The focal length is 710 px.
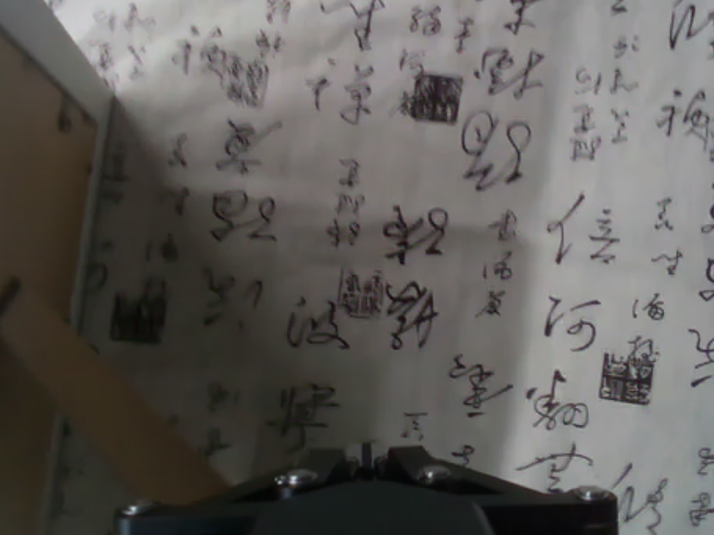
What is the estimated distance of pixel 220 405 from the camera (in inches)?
16.38

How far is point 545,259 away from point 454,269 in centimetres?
5.3

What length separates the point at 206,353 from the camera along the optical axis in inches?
16.41

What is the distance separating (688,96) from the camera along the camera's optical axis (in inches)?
16.10

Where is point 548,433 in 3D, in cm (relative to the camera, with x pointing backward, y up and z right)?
(-40.9, -9.6, 11.1)

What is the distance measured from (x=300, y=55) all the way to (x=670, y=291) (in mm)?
256

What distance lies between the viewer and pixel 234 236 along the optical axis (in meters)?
0.42

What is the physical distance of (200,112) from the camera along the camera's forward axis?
419 mm

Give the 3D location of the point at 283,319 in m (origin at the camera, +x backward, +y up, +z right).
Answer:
(-0.415, -0.030, -0.043)

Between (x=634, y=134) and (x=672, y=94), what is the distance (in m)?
0.03

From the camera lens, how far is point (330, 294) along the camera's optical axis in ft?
1.36

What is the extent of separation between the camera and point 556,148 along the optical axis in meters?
0.41

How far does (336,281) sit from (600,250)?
15.5 cm

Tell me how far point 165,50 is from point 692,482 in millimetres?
395

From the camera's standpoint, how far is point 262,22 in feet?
1.37

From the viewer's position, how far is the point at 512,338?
0.41m

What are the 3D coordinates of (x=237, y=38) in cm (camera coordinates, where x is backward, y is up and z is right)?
(-41.9, 13.5, -7.0)

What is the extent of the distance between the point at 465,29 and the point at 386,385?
0.701 feet
